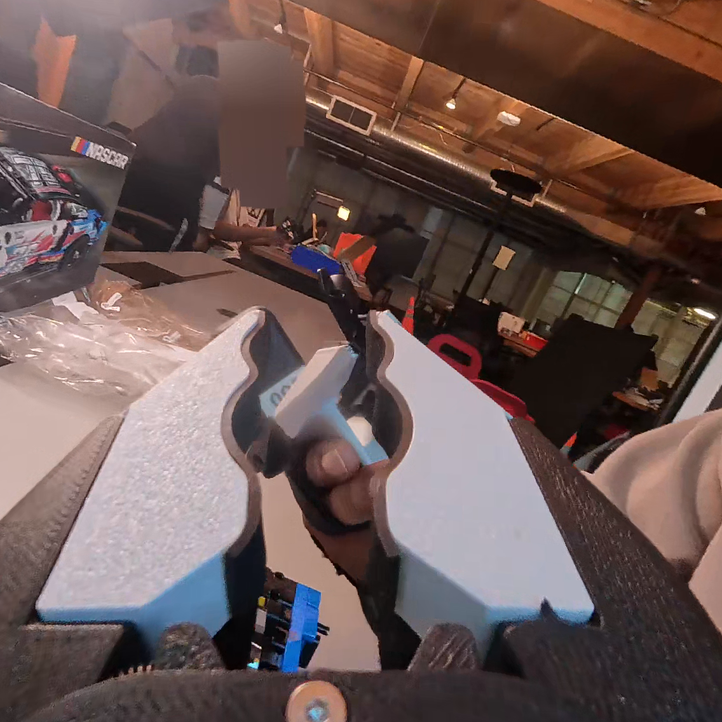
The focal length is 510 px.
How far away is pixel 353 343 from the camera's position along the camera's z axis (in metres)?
0.174

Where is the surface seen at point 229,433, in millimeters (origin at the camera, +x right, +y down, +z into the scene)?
(-24, 13, 89)

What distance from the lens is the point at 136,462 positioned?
0.267 feet

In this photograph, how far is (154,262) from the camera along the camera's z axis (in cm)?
124.4

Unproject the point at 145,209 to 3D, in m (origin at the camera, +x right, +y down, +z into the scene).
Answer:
(-0.706, -0.493, 1.617)

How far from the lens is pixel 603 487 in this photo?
0.417 m

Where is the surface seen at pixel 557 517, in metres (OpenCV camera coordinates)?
(0.029, 0.023, 0.078)

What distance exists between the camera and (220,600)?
69 mm

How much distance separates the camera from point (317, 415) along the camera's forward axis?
20.2 centimetres

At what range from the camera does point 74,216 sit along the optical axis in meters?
0.587

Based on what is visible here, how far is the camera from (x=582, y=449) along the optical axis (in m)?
3.025

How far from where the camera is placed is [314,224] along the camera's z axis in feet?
15.081
